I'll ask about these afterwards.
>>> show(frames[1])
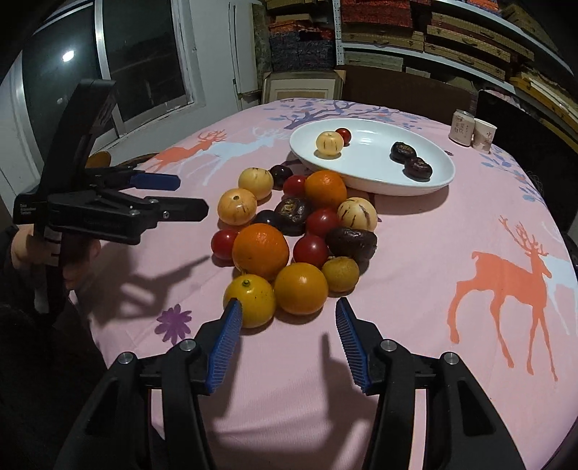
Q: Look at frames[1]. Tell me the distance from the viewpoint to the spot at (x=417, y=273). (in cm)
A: 17.4 cm
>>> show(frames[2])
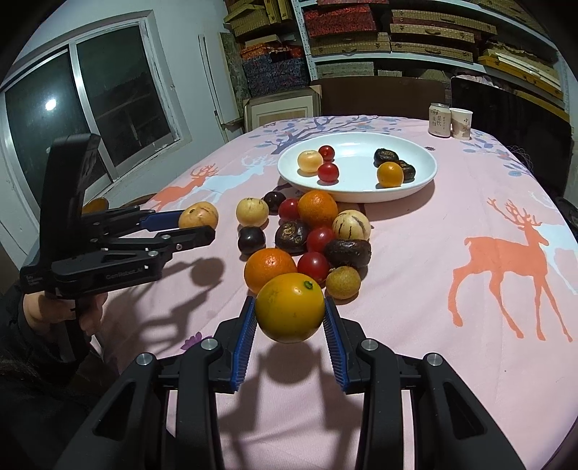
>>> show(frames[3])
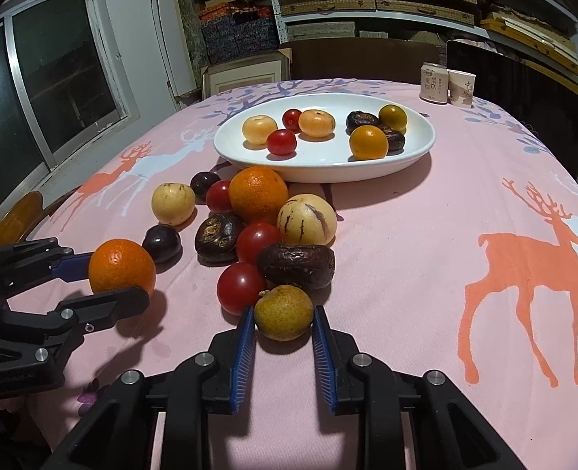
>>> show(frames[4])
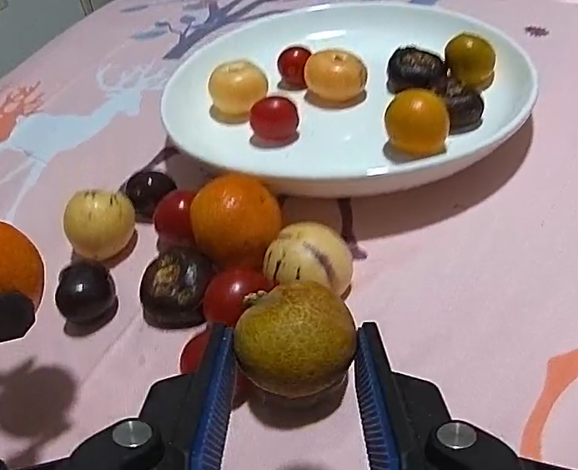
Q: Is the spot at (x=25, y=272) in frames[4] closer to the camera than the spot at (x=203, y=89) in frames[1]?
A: Yes
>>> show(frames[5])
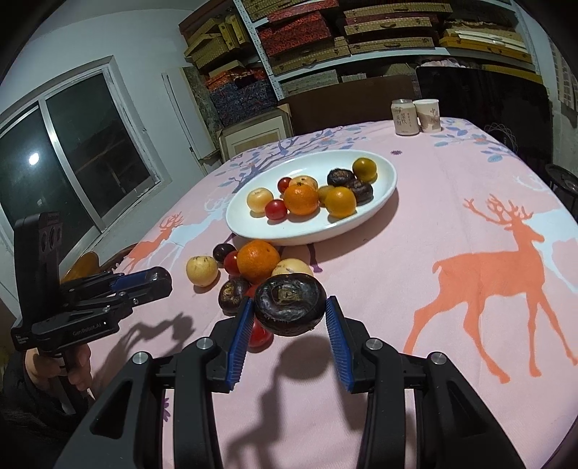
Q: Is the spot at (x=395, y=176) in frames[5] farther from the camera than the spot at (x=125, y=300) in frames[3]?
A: Yes
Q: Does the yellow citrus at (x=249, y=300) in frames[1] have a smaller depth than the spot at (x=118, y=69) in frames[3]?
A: Yes
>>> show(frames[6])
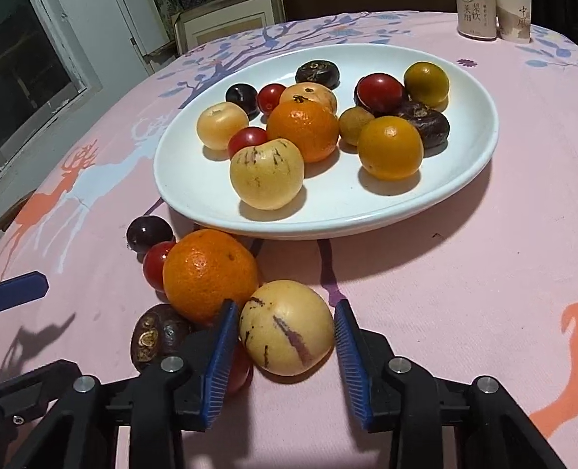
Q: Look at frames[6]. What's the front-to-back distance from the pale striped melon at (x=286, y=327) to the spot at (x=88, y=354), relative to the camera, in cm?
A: 4.6 cm
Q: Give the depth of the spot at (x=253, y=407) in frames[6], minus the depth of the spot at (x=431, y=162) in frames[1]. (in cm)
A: -17.6 cm
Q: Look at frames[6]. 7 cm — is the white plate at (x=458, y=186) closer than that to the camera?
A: No
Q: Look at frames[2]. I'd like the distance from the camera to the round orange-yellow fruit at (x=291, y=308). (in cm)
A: 10.5 cm
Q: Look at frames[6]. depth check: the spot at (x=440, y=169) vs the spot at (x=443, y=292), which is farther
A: The spot at (x=440, y=169)
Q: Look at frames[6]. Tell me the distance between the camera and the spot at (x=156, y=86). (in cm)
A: 46.9 cm
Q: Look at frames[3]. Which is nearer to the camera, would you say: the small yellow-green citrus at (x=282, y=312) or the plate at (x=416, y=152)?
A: The small yellow-green citrus
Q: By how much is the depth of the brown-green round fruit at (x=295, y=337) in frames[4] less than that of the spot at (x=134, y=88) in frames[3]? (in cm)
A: 95.9 cm
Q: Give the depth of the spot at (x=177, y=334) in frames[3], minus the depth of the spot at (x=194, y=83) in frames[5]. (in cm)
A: -119.2 cm
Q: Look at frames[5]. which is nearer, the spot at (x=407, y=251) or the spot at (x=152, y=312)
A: The spot at (x=407, y=251)
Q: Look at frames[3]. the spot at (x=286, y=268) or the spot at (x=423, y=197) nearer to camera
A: The spot at (x=286, y=268)
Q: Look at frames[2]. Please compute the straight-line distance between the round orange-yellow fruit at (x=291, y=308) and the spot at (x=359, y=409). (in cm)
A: 8.8 cm
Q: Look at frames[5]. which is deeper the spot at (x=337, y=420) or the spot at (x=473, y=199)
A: The spot at (x=473, y=199)
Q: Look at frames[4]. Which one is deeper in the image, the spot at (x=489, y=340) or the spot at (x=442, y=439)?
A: The spot at (x=489, y=340)
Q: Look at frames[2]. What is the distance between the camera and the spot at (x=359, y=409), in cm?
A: 11.1 cm
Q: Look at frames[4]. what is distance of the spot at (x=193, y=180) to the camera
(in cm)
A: 32.9 cm
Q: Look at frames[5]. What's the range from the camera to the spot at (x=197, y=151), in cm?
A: 152.5 cm
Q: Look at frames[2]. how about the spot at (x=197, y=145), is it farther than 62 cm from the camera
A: Yes
